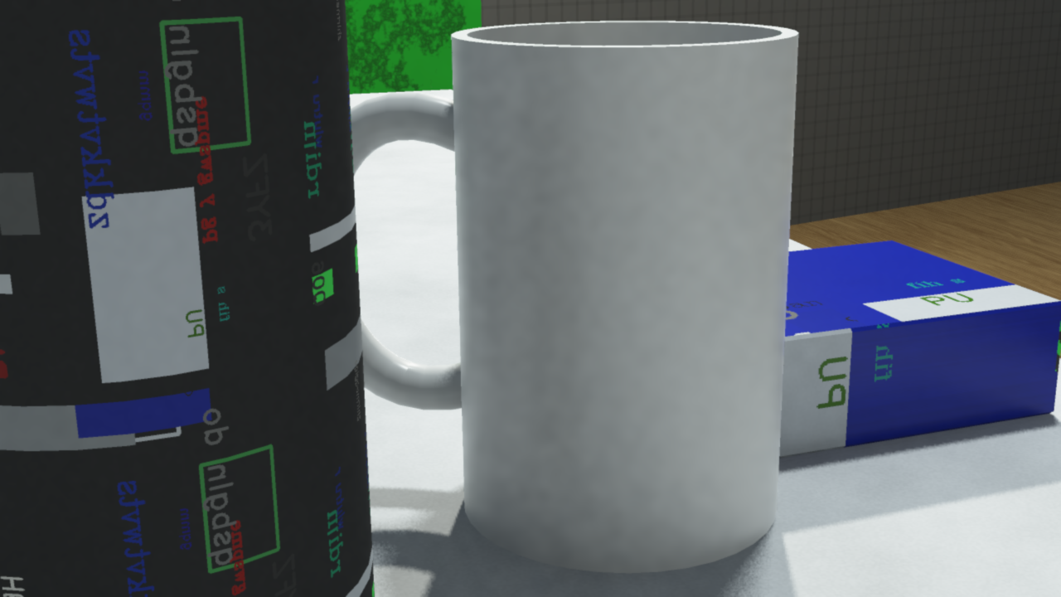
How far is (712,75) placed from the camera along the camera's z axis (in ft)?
0.730

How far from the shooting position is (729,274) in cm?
23.5

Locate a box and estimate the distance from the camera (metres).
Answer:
[908,347], 0.302 metres

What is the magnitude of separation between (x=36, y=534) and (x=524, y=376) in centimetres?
10.6

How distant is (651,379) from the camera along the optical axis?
0.235 metres

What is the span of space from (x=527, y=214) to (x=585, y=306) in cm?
2.0

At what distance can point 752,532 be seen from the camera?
0.255m

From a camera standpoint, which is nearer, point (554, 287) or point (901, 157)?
point (554, 287)

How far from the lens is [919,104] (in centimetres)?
469.7

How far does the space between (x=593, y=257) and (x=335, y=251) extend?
0.071m

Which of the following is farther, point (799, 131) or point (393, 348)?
point (799, 131)

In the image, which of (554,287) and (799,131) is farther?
(799,131)

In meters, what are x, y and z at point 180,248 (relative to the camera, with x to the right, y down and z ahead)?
(-0.041, -0.006, 0.149)

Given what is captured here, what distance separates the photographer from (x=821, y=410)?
298 millimetres

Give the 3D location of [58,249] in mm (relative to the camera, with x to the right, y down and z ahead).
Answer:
(-53, -6, 144)

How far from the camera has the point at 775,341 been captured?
9.85 inches

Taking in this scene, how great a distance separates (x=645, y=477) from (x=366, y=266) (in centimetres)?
25.3

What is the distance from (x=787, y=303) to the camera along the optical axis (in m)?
0.316
